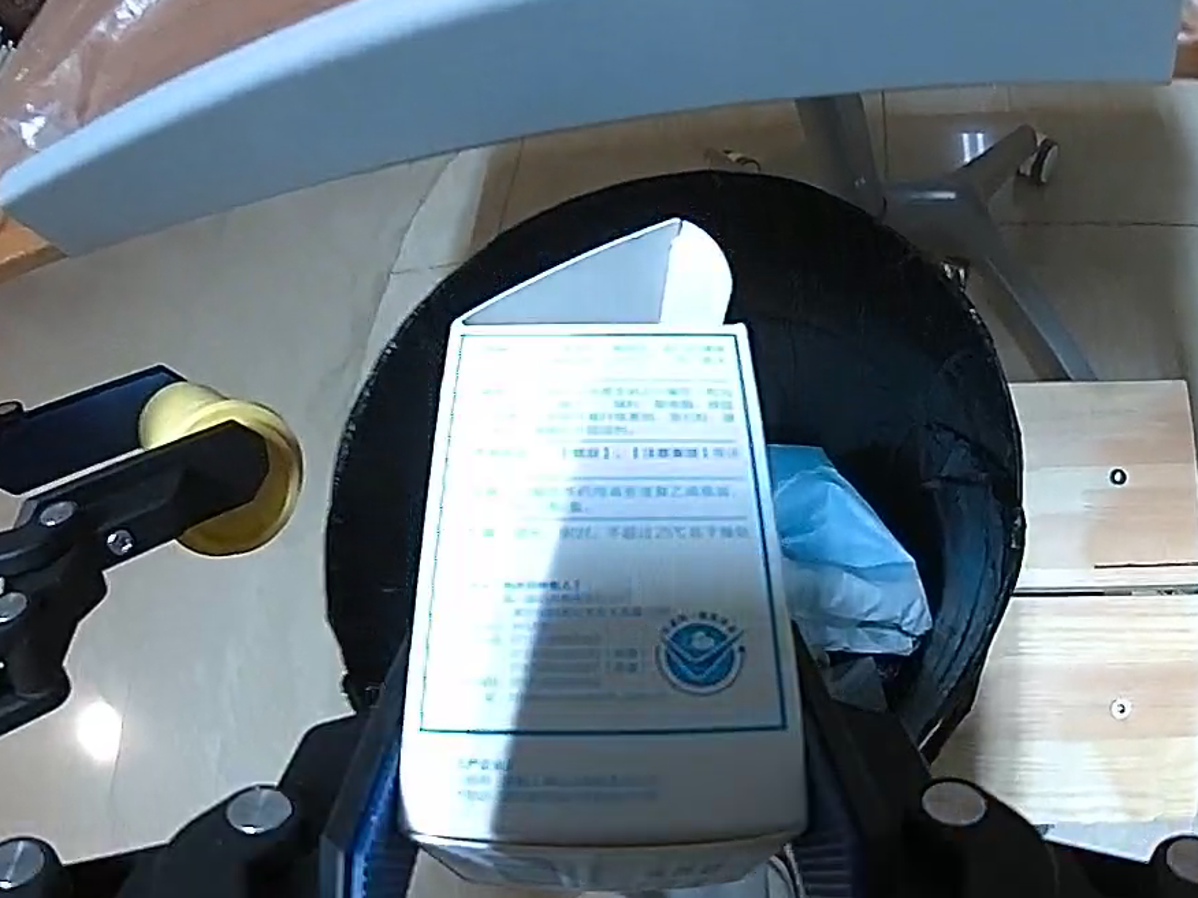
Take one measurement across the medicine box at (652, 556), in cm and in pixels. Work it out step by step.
True span ≈ 4.5 cm
Endpoints: (417, 568), (781, 551)
Span in pixels = √((781 - 417)² + (568 - 551)²) = 364 px
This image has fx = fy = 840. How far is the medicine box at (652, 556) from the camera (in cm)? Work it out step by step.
Depth = focal length · true span / span in pixels = 840 · 4.5 / 364 = 10.4 cm
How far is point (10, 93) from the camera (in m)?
0.31
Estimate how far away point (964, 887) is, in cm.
6.4
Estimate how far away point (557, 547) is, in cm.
10.4
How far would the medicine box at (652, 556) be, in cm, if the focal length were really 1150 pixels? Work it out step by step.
Depth = focal length · true span / span in pixels = 1150 · 4.5 / 364 = 14.2 cm
